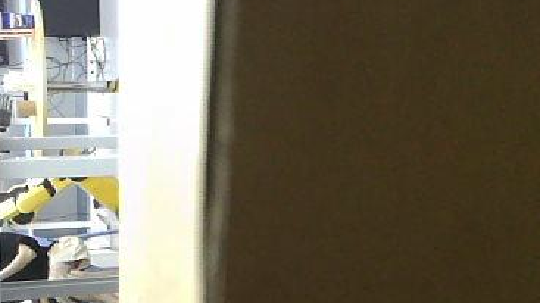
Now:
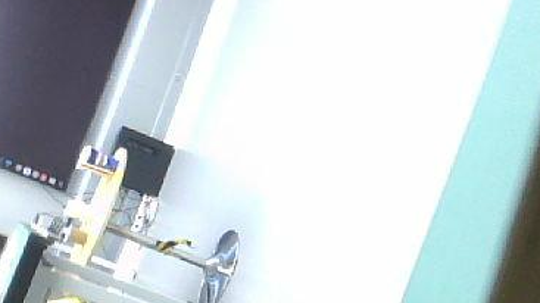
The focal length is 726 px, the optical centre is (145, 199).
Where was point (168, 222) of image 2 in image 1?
[114, 58]
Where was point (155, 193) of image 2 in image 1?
[96, 32]
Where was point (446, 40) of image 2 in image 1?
out of view
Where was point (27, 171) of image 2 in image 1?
out of view
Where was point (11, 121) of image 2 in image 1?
out of view
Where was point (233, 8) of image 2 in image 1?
out of view
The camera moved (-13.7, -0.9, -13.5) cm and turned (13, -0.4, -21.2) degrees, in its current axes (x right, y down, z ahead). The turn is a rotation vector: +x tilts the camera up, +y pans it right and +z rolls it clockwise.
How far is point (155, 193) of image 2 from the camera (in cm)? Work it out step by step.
In image 1: (96, 32)
Lens distortion: small
With the camera's turn undone = (96, 32) rotated by (-13, 0.4, 21.2) degrees = (135, 191)
Shift in x = 135 - 155 = -20 px
Pixels from centre = 135 - 145 = -10 px
Depth = (focal length * move right - pixels from centre * move ahead) / shift = (726 * (-13.7) - (-10) * (-13.5)) / (-20) = (-9946.2 - 135) / (-20) = -10081.2 / (-20) = 504.1 cm
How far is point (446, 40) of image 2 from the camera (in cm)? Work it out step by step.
In image 1: out of view, so can't triangulate
Depth by eye: about 209.2 cm
